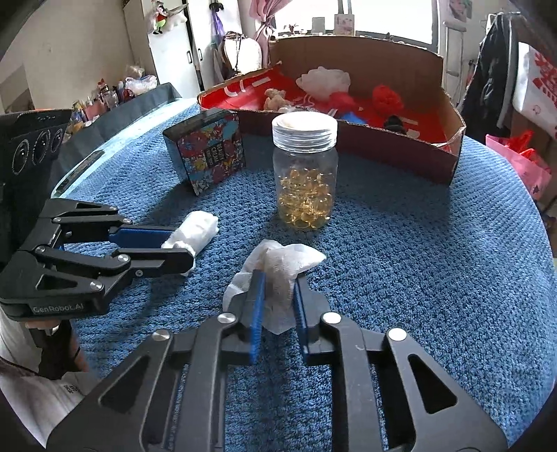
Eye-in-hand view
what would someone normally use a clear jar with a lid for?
it's for storing small things and keeping them contained.
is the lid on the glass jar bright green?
no, it's whitish
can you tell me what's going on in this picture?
a black robot gripper is over a table with a textured blue cover, with crumpled white tissue, a jar of small golden bits, a patterned box and a larger open box with red inside.
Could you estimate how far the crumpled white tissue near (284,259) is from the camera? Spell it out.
One hundred fourteen millimetres.
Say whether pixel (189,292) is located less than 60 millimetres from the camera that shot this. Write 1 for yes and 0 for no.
0
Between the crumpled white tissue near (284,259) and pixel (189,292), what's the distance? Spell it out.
Seventy-seven millimetres.
